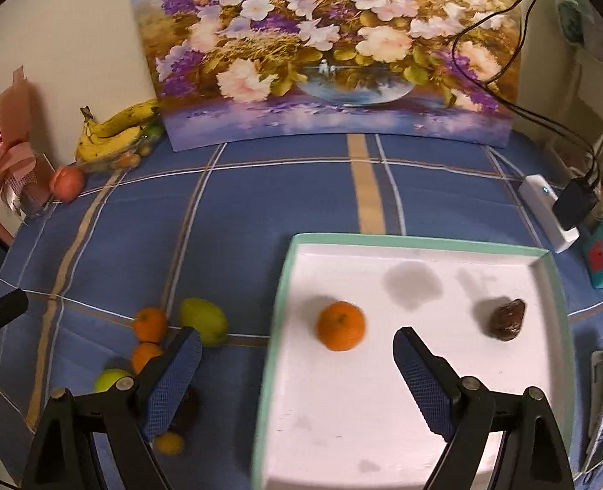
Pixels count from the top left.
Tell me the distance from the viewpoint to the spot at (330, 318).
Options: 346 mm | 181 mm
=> 181 mm
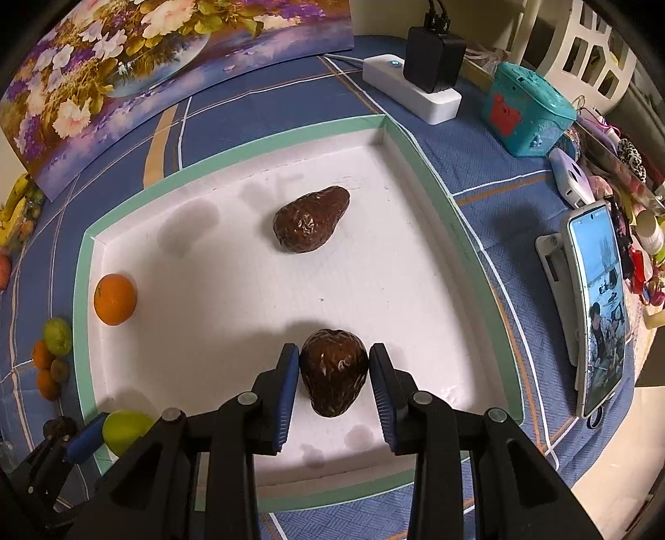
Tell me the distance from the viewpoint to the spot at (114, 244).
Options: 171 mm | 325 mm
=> 171 mm
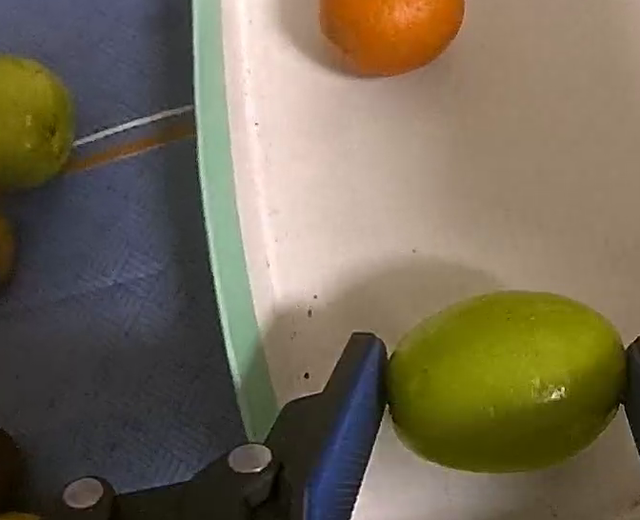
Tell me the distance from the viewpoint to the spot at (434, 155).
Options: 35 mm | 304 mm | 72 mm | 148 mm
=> 148 mm
